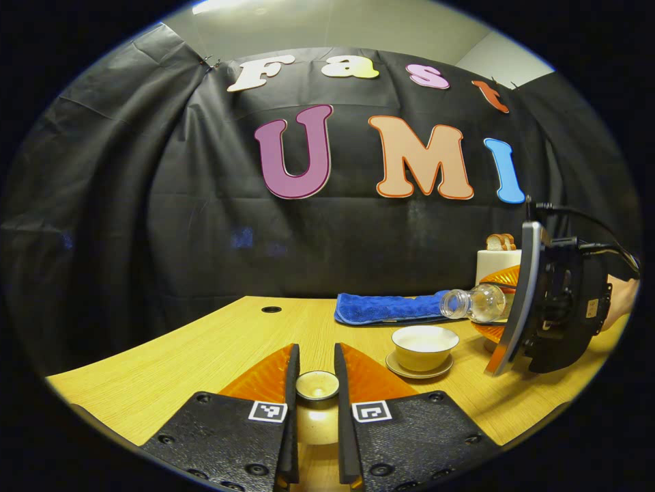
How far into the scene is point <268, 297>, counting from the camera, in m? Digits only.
0.666

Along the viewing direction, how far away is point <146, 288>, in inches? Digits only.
18.8

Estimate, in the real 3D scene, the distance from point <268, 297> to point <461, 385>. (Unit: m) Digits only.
0.608

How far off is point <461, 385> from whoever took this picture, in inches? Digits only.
6.8

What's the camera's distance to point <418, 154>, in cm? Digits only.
58.8

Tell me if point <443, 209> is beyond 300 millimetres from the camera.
yes

